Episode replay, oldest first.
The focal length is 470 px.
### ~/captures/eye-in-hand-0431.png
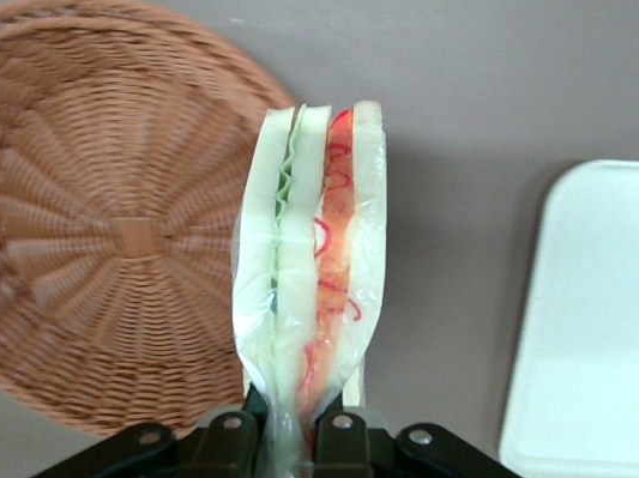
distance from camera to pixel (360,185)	5.6 inches
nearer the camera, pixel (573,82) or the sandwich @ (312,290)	the sandwich @ (312,290)
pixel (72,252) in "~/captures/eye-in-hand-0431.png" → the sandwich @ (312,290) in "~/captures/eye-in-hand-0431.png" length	10.7 inches
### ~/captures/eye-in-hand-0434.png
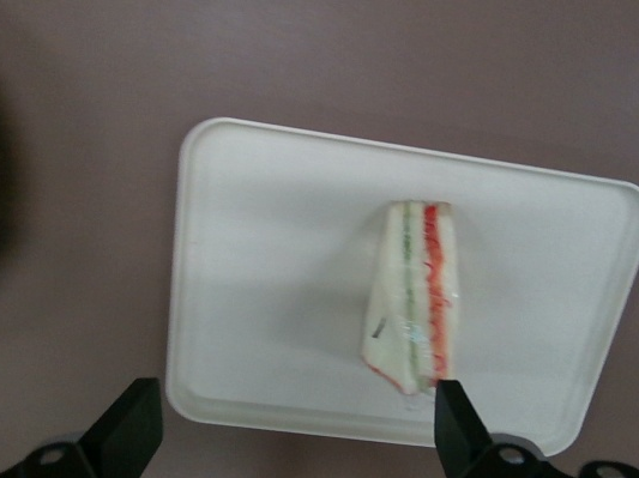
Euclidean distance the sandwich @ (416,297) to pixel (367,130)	5.3 inches
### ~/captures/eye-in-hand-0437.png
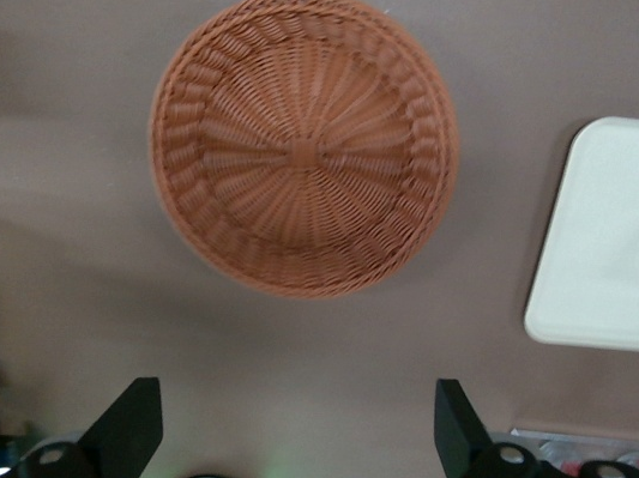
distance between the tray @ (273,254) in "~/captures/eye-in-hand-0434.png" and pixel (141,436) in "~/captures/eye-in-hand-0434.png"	9.9 inches
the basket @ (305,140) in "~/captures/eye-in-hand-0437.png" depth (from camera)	18.7 inches
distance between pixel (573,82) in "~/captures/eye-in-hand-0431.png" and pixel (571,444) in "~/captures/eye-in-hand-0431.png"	11.0 inches
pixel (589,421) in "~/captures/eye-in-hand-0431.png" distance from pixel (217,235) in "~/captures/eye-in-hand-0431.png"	12.7 inches
